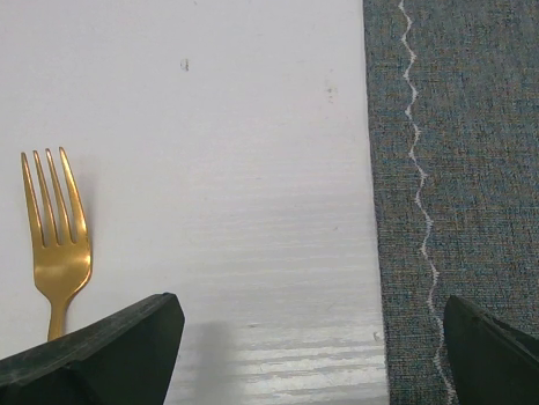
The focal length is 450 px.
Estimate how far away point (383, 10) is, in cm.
23.9
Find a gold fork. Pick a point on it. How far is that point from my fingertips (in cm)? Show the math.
Where the fingertips would meet: pixel (310, 302), depth ≈ 15.0 cm
Gold fork: pixel (60, 248), depth ≈ 19.6 cm
Ahead = object depth − fingertip depth = 19.6 − 15.0 = 4.6 cm
Right of the fingertips ≈ -11.1 cm
Down from the fingertips ≈ -1.8 cm
Distance = √(ahead² + right² + down²) = √(4.6² + (-11.1)² + (-1.8)²) = 12.1 cm
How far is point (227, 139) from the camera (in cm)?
21.7
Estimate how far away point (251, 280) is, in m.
0.194
